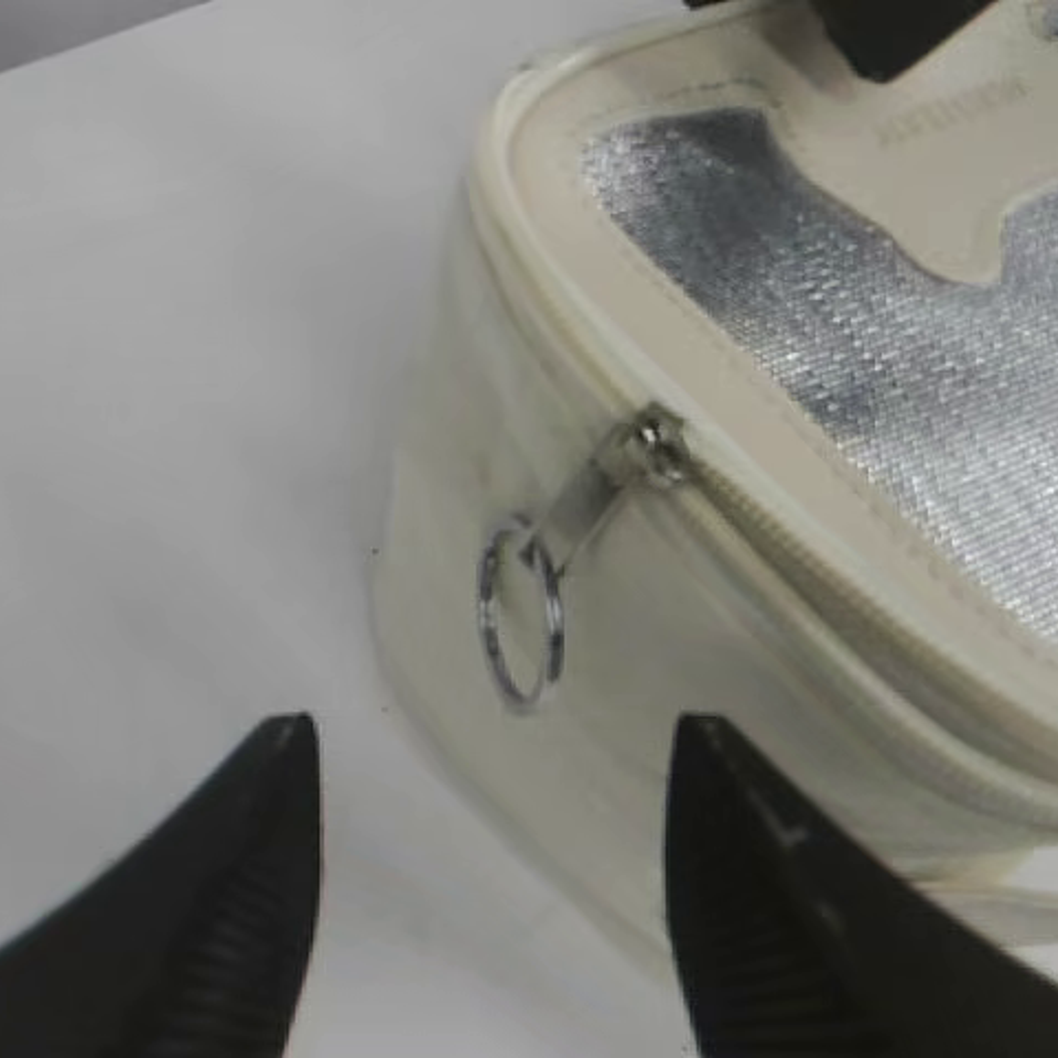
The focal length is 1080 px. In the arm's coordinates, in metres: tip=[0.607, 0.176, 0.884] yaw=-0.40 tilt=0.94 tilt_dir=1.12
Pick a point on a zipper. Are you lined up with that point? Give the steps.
Zipper: pixel (657, 448)
Spot straight below the gripper: (430, 974)
Error right in the picture ≈ 0.022 m
Error up in the picture ≈ 0.044 m
Picture right, in the arm's axes = (cos(yaw), sin(yaw)) = (cos(-0.40), sin(-0.40)) = (0.921, -0.389)
Picture up, in the arm's axes = (-sin(yaw), cos(yaw)) = (0.389, 0.921)
Move = error right * picture right + error up * picture up = 0.022 * (0.921, -0.389) + 0.044 * (0.389, 0.921) = (0.037, 0.032) m
Goal = tip + move = (0.607, 0.176) + (0.037, 0.032) = (0.644, 0.208) m
Distance to move = sqrt(0.037^2 + 0.032^2) = 0.049 m
Lined up (within 0.02 m)? 0.049 >= 0.02, so no
